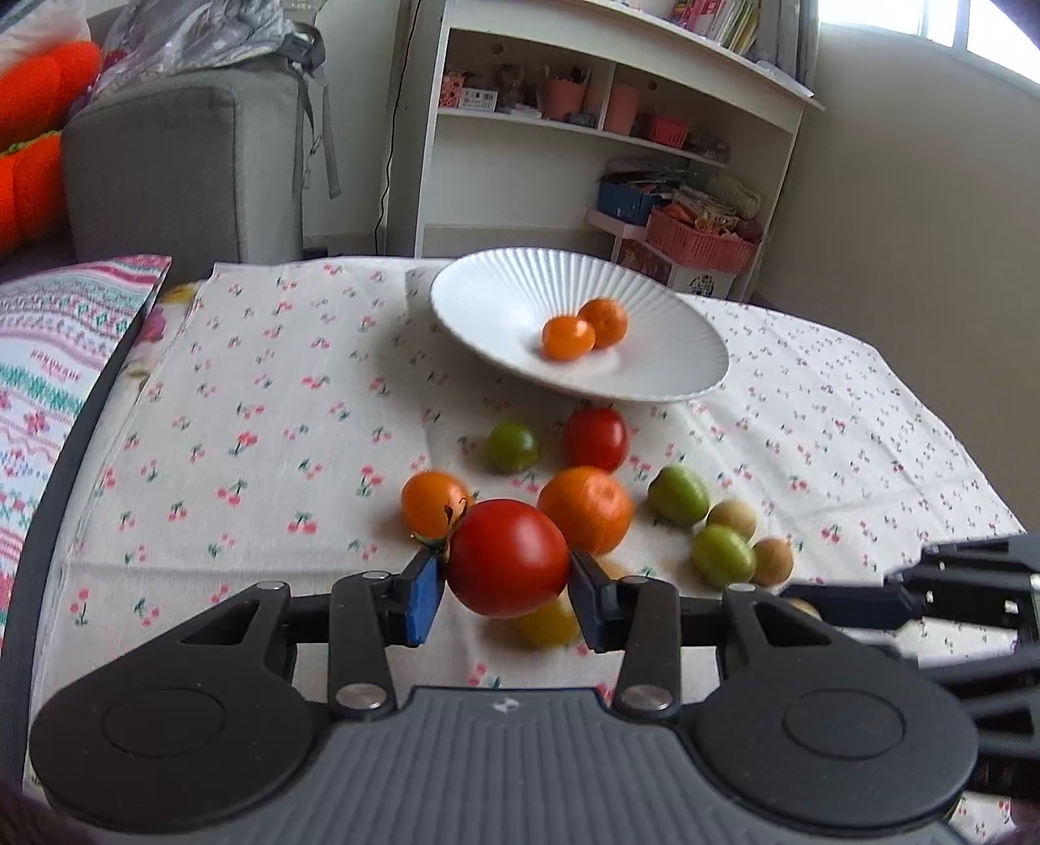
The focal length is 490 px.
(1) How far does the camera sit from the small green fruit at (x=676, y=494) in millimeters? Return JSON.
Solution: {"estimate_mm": 233}
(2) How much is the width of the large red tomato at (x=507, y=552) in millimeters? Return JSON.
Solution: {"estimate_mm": 34}
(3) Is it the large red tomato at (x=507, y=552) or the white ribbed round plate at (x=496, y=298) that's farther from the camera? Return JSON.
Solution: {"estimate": "white ribbed round plate"}
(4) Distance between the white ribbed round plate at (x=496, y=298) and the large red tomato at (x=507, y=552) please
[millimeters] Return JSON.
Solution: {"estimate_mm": 258}
